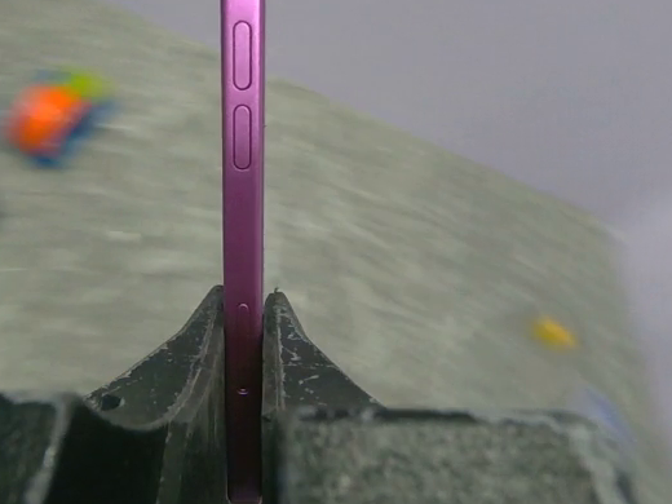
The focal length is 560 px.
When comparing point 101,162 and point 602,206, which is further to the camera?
point 602,206

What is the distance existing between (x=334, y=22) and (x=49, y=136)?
1.122 ft

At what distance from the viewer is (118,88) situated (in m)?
0.544

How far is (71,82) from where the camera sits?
0.471 m

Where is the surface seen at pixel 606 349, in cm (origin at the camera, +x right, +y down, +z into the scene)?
(38.7, 14.0, 85.1)

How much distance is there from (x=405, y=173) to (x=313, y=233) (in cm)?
19.1

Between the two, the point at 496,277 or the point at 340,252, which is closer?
the point at 340,252

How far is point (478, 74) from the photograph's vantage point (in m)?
0.705

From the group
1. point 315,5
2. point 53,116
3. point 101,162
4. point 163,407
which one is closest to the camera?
point 163,407

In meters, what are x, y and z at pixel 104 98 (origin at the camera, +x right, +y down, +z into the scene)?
(-0.231, -0.153, 0.529)

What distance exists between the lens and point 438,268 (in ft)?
2.337

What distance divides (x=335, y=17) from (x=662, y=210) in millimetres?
663

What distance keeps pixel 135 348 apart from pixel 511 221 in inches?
22.92

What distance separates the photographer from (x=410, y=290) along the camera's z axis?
67.0 centimetres

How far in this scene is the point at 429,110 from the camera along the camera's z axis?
0.760 meters

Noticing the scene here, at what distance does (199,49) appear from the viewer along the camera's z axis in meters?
0.626

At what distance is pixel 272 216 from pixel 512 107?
0.376 meters

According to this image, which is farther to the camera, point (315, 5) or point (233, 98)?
point (315, 5)

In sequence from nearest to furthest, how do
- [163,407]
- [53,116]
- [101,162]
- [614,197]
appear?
[163,407] < [53,116] < [101,162] < [614,197]

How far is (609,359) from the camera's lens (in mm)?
844

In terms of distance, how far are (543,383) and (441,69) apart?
41.5 cm

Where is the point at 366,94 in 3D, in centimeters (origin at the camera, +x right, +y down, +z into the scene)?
(3.8, -20.5, 72.8)

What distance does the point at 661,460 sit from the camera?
2.686 feet
